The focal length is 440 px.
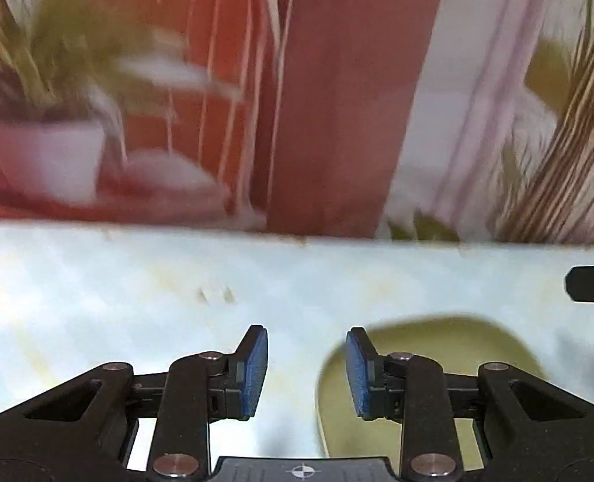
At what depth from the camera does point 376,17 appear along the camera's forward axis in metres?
0.290

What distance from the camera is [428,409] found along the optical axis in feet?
0.251

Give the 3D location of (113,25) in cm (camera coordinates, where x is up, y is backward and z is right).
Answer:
(16.4, -28.5, -14.2)

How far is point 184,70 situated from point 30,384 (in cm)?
25.4

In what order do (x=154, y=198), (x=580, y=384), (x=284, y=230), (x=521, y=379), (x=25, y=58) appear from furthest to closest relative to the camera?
(x=284, y=230) → (x=154, y=198) → (x=25, y=58) → (x=580, y=384) → (x=521, y=379)

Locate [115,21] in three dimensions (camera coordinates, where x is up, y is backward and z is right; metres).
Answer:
(0.167, -0.283, -0.140)

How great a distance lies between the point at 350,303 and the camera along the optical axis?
30.8 cm

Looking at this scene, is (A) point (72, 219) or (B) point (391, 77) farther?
(A) point (72, 219)

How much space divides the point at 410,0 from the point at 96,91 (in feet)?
0.854

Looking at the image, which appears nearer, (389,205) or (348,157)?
(348,157)

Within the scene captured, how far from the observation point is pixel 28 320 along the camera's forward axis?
0.260 m

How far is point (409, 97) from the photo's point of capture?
339 millimetres

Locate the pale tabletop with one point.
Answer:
(79, 294)

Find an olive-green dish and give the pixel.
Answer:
[436, 352]

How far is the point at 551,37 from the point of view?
0.288 metres

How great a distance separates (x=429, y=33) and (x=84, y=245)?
31.7 cm

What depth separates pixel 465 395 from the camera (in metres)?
0.090

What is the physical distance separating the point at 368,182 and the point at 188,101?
0.178 m

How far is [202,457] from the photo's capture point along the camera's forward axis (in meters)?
0.063
